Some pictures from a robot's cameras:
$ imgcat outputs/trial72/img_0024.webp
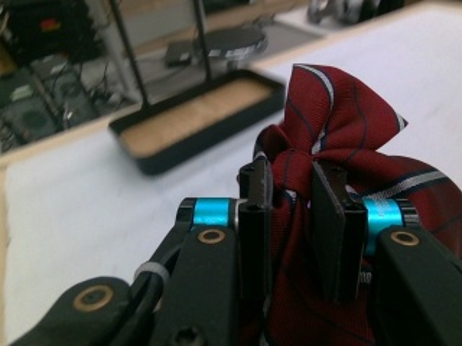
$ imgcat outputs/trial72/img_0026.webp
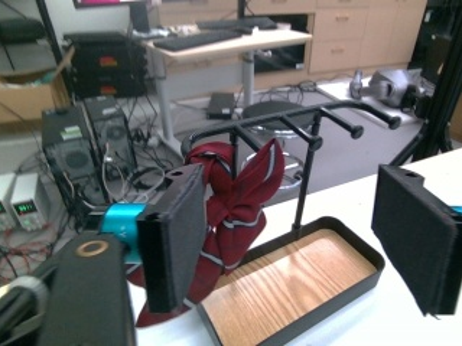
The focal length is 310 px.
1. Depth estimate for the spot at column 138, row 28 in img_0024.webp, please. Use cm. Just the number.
179
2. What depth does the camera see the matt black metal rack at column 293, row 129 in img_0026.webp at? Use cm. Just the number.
26
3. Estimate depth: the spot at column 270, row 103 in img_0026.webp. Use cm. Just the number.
141
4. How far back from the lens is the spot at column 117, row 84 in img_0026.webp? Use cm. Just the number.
261
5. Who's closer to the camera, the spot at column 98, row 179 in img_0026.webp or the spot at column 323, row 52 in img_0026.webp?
spot at column 98, row 179 in img_0026.webp
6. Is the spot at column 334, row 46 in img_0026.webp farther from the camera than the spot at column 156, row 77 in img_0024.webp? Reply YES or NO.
YES.
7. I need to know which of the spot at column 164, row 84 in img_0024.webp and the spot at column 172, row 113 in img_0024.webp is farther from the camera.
spot at column 164, row 84 in img_0024.webp
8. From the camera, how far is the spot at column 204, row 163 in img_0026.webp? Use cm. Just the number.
20
